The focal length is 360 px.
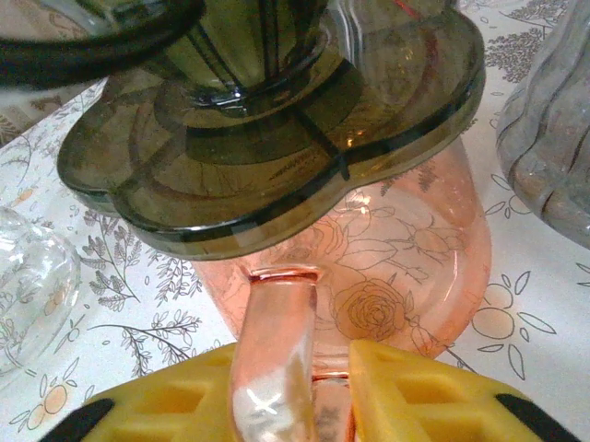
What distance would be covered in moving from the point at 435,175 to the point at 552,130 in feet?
0.17

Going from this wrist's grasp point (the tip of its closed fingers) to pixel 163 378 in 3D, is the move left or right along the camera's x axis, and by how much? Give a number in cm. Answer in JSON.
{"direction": "left", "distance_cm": 2.8}

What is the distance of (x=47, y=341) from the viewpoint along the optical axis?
182mm

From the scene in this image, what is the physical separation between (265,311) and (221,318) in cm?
9.7

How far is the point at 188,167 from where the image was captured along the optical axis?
0.216 ft

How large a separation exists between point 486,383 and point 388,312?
0.205ft

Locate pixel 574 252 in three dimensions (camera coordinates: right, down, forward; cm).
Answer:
(9.7, 1.1, 12.4)

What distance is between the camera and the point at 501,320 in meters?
0.12

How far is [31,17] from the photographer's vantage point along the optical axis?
386 mm

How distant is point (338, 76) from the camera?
0.07 meters

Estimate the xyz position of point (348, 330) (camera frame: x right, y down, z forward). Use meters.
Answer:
(0.018, 0.039, 0.129)

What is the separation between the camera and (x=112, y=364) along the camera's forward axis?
16.1 cm

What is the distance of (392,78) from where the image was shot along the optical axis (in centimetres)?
6.3

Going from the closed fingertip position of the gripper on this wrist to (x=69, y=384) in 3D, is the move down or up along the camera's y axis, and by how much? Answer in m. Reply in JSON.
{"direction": "down", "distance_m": 0.039}

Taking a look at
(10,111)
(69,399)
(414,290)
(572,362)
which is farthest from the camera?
(10,111)

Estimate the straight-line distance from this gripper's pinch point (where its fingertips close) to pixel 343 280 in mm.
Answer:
54

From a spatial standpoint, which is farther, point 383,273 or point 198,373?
point 383,273

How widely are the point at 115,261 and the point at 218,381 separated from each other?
15.9 centimetres

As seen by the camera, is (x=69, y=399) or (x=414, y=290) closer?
(x=414, y=290)

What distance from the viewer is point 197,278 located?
0.17m

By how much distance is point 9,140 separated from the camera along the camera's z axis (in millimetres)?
379

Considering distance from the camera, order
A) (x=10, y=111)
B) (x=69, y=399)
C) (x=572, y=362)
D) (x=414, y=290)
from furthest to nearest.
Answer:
(x=10, y=111) > (x=69, y=399) > (x=414, y=290) > (x=572, y=362)

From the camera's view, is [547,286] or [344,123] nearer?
[344,123]

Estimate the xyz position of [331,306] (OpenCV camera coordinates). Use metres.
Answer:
(0.013, 0.033, 0.138)

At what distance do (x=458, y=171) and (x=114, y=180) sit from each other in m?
0.14

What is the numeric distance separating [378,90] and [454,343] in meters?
0.09

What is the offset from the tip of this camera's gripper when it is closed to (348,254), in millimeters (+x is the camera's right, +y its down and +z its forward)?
(20, -22, 56)
